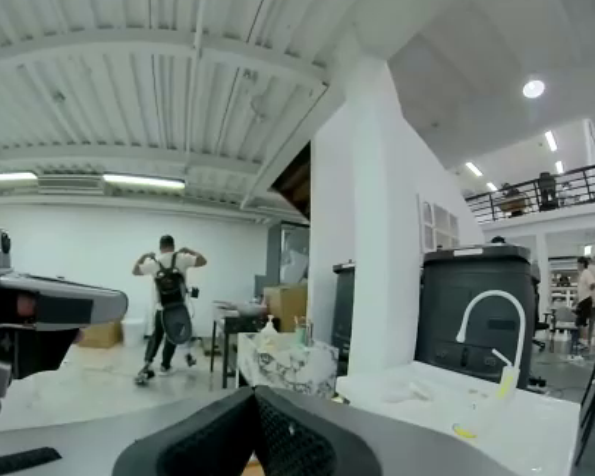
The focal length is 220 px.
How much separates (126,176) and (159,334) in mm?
2162

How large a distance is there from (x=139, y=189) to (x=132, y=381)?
126.09 inches

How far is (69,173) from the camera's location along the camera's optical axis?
2432 mm

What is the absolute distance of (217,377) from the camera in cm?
209.0

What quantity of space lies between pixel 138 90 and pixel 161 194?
2.31 metres

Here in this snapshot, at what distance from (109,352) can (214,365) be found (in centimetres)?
164.7

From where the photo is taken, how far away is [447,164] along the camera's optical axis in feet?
16.14

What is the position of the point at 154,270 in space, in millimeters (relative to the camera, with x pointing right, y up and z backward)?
(-1424, -282, -1907)

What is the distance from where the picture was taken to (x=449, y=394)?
59.8cm

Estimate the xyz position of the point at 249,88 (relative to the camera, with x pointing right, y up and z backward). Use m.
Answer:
(-0.377, 1.379, -1.866)

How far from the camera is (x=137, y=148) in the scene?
239.7 cm

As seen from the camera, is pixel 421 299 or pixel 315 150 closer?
pixel 421 299

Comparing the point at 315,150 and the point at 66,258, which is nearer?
the point at 315,150

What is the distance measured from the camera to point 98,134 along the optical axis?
6.601 ft

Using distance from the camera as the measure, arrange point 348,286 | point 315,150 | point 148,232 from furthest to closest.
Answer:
point 148,232
point 315,150
point 348,286

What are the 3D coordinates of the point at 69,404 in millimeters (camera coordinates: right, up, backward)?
(-1830, -1297, -868)

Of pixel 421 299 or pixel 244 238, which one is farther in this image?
pixel 244 238

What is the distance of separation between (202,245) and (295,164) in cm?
231.9

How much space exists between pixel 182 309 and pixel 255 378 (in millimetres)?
1496

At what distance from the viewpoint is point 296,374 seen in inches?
37.18

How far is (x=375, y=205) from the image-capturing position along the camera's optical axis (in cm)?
103.7

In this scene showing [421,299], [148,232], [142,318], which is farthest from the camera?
[148,232]

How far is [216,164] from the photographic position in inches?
111.55
